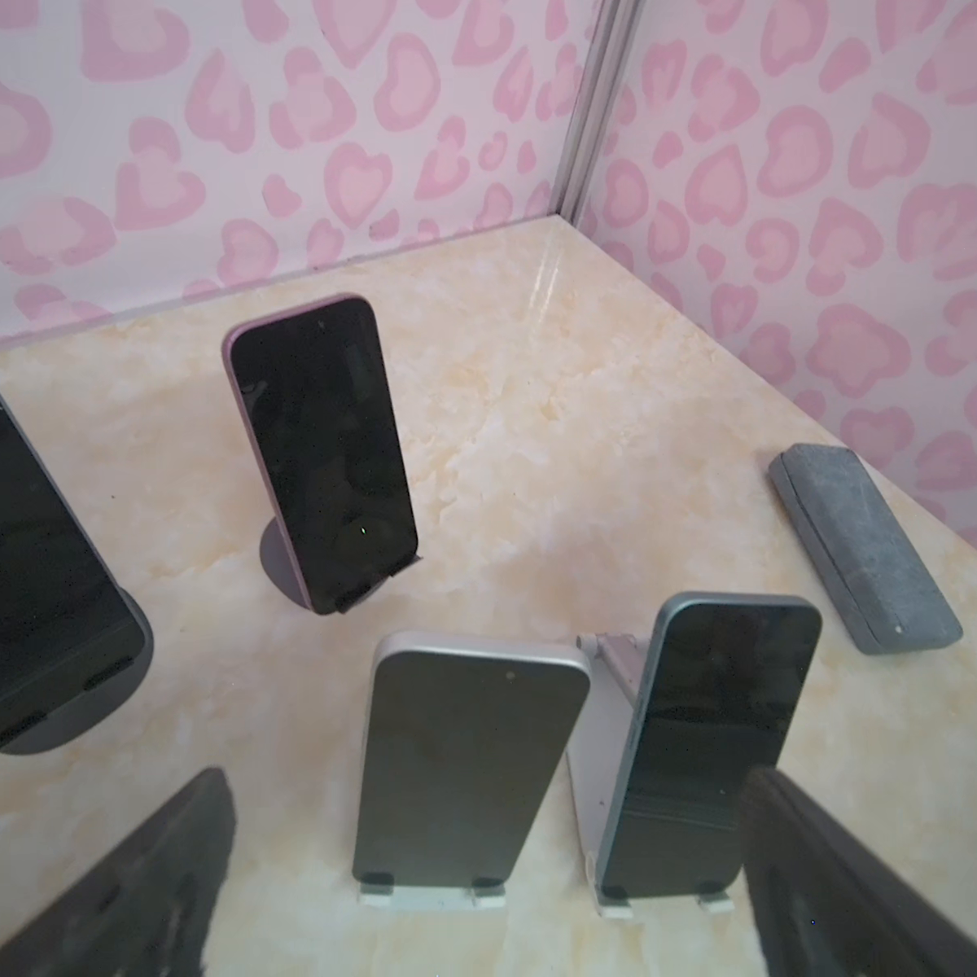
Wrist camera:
1. If the gripper drifted off the phone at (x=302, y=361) and ended up over the smartphone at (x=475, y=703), which way did it drift, right or left?
right
2. If your gaze crosses the photo side to side and lands on the phone earlier than the smartphone, which edge is it heading toward, right or left?
right
3. In top-left-origin pixel coordinates, would checking whether the y of the smartphone exceeds the y of the phone return true?
yes
